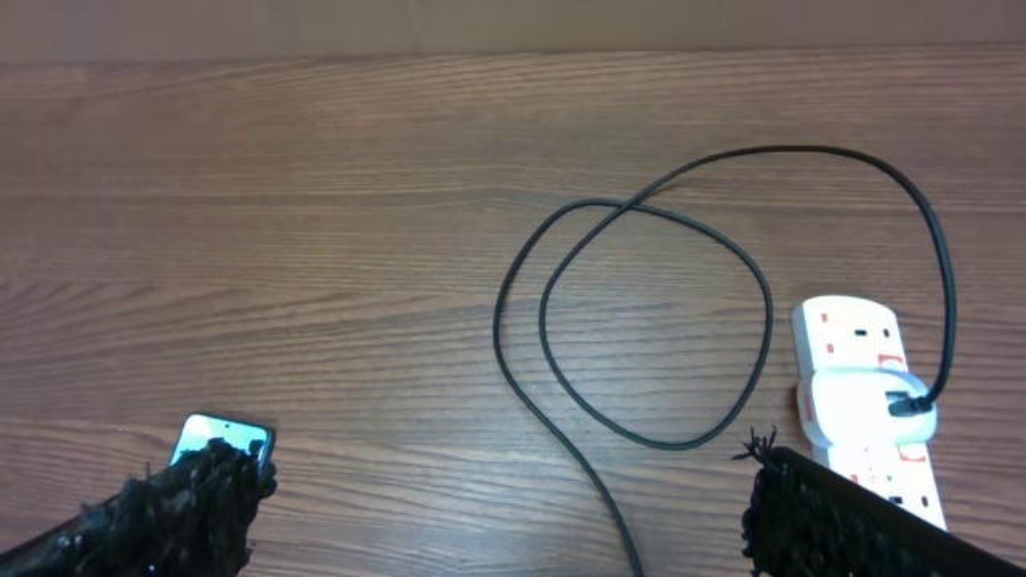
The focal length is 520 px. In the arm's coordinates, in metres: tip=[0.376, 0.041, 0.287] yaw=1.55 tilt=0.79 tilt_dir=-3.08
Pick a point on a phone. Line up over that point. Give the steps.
Phone: pixel (204, 427)
Spot straight below the gripper: (544, 480)
Error right in the image ≈ -0.263 m
Error up in the image ≈ 0.038 m
Image right, in the arm's axes = (cos(yaw), sin(yaw)) = (cos(1.55), sin(1.55)) = (0.021, 1.000)
Image up, in the arm's axes = (-sin(yaw), cos(yaw)) = (-1.000, 0.021)
Move = error right · image right + error up · image up = -0.263 · (0.021, 1.000) + 0.038 · (-1.000, 0.021) = (-0.044, -0.262) m
Goal = tip + move = (0.376, 0.041) + (-0.044, -0.262) = (0.332, -0.221) m
Distance to move = √((-0.044)² + (-0.262)²) = 0.266 m
Lined up already (within 0.02 m)? 0.266 ≥ 0.02, so no
